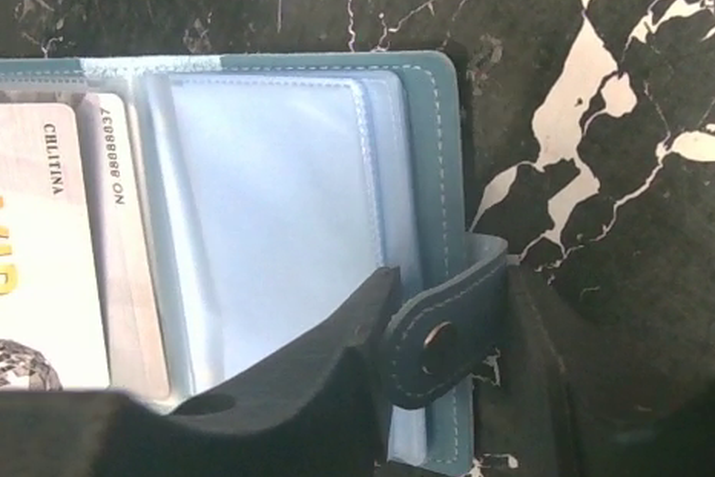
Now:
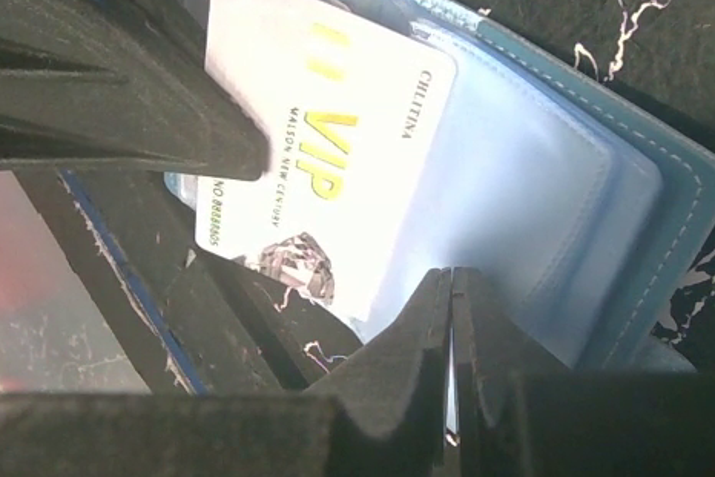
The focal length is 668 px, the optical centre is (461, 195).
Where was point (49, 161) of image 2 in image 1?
out of view
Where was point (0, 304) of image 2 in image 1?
out of view
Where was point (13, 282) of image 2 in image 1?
out of view
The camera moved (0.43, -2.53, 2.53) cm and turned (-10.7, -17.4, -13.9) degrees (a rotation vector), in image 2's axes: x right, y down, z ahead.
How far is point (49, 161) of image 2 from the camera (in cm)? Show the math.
In image 1: out of view, so can't triangulate
Depth by eye ≈ 15.1 cm
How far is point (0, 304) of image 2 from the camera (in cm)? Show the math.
In image 1: out of view, so can't triangulate
Depth by eye ≈ 50.3 cm
